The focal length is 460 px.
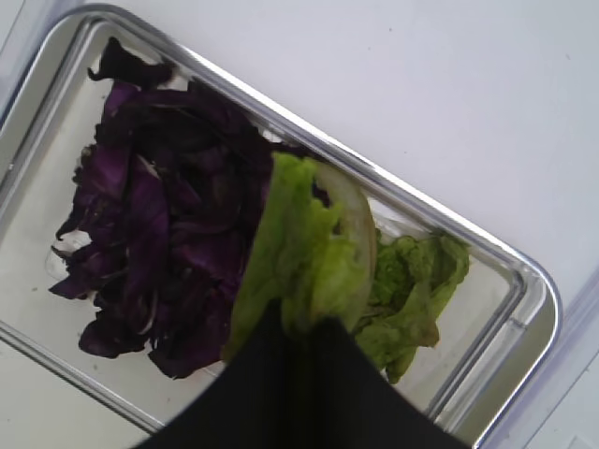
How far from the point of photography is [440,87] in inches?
8.28

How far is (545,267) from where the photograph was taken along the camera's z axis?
21.6 centimetres

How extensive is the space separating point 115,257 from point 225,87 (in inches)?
3.58

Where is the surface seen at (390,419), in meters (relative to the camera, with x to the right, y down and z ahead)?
(0.013, 0.031, 0.068)

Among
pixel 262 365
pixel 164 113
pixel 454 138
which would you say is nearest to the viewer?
pixel 262 365

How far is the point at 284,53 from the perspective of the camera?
0.213m

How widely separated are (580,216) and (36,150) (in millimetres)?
258

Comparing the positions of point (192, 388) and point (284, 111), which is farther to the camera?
point (192, 388)

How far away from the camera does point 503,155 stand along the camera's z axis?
21.2 centimetres

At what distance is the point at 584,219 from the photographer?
0.212m

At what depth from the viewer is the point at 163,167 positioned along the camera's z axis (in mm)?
204

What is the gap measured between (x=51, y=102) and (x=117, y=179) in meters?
0.053

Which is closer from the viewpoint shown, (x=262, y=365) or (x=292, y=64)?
(x=262, y=365)

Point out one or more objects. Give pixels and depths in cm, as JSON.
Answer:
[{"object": "cabbage", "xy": [159, 242], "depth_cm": 20.6}, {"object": "leaf", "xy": [299, 257], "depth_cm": 10.4}]

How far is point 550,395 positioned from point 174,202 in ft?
0.659

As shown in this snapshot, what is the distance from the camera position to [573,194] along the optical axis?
8.32 inches

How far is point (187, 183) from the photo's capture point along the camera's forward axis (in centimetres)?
19.7

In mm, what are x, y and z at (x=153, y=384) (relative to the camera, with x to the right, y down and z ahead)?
(-77, 90, 238)
